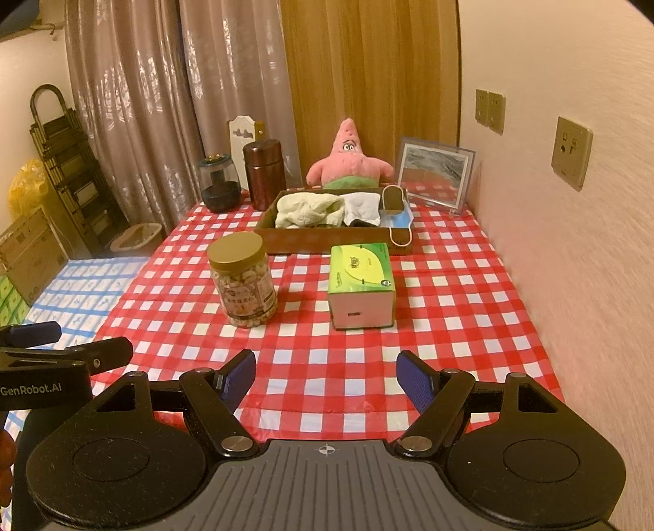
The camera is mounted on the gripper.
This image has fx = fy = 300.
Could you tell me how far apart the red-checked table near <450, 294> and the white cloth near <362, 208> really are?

The red-checked table near <450, 294> and the white cloth near <362, 208> sit about 284 mm from each other.

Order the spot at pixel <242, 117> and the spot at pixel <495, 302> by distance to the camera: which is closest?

Comparing the spot at pixel <242, 117> and the spot at pixel <495, 302>, the smaller distance from the camera belongs to the spot at pixel <495, 302>.

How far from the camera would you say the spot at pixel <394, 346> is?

The z-distance from the camera to the spot at pixel <394, 346> is 447 mm.

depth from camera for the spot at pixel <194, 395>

The estimated depth of the spot at pixel <194, 395> from the camera is 76 mm.

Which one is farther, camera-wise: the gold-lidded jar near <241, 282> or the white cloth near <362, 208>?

Of the gold-lidded jar near <241, 282> and the white cloth near <362, 208>, the more remote from the camera is the white cloth.

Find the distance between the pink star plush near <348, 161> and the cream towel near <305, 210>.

Measured in 3D, the distance from the pink star plush near <348, 161> to the cream towel near <305, 210> is 222 mm.

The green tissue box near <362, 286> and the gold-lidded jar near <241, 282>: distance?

The distance separating the green tissue box near <362, 286> and the gold-lidded jar near <241, 282> is roughly 183 mm.

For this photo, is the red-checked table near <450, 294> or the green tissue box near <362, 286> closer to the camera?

Of the red-checked table near <450, 294> and the green tissue box near <362, 286>, the shallower in depth is the green tissue box.

